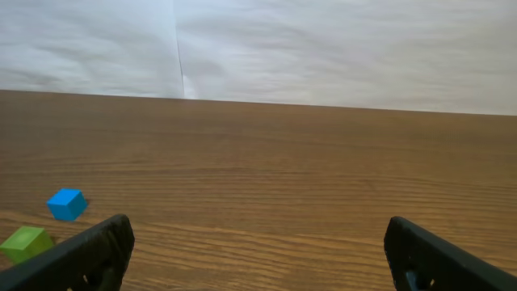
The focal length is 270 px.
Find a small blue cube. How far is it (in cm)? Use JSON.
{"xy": [67, 204], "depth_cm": 30.8}
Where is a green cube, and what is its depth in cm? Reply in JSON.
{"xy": [29, 242], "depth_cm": 26.1}
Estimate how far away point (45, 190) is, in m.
0.366
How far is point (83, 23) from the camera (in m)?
0.578
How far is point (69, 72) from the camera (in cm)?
64.4
